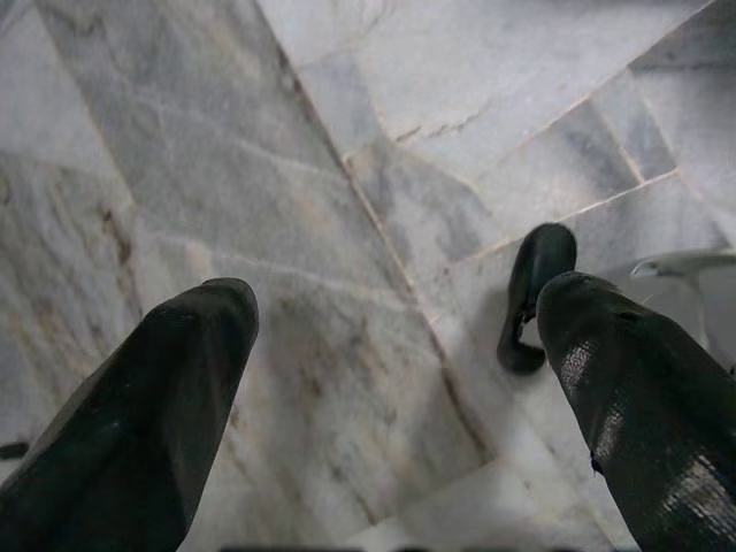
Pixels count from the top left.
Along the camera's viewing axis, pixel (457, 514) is 643 millimeters out.
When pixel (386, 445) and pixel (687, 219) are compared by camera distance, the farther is pixel (386, 445).
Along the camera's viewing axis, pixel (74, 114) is 734 millimeters out.
